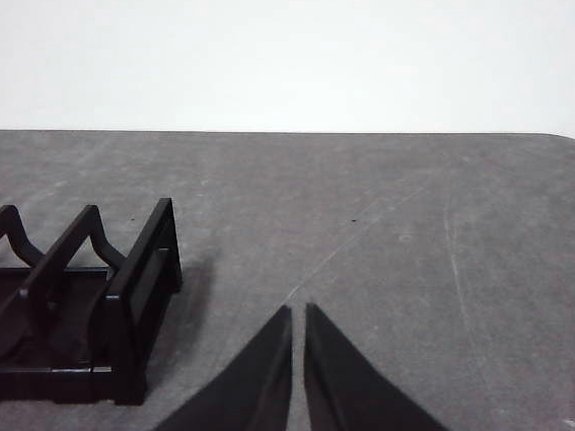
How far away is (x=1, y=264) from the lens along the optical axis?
1.301 ft

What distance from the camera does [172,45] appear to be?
0.663 m

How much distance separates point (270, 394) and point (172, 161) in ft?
1.812

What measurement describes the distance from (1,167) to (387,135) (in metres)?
0.534

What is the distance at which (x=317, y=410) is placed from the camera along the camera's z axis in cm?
10.0

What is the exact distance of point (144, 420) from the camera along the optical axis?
261 millimetres

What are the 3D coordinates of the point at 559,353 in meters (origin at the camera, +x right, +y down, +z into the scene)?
(0.181, 0.092, 0.304)

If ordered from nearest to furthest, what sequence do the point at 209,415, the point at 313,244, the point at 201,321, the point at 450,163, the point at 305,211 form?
1. the point at 209,415
2. the point at 201,321
3. the point at 313,244
4. the point at 305,211
5. the point at 450,163

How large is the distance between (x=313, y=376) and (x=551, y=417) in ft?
0.760

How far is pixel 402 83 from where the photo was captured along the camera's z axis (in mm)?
681

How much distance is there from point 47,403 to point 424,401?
221mm

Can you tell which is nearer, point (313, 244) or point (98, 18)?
point (313, 244)

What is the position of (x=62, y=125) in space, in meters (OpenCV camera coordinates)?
(-0.350, -0.141, 0.721)

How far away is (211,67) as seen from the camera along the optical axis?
26.62 inches

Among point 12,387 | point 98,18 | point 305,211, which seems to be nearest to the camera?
point 12,387

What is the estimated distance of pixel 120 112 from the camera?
709mm

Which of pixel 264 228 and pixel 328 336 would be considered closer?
pixel 328 336

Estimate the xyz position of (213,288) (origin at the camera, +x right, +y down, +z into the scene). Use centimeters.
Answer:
(-5.9, 5.8, 36.6)

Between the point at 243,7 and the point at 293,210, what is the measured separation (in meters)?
0.329

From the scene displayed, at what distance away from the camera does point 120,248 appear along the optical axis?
41.8cm

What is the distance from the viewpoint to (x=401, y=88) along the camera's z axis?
68.5 centimetres

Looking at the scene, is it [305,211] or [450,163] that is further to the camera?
[450,163]

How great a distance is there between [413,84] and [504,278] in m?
0.393
